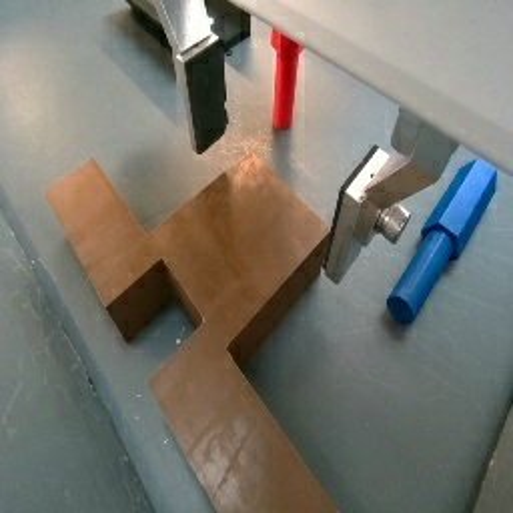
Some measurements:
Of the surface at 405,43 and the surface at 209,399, the surface at 209,399 is lower.
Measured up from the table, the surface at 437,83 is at 12.0 centimetres.
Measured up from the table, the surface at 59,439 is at 2.2 centimetres.
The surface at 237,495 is 3.1 centimetres above the table.
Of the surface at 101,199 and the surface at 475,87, the surface at 101,199 is lower.
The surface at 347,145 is 0.0 centimetres above the table.
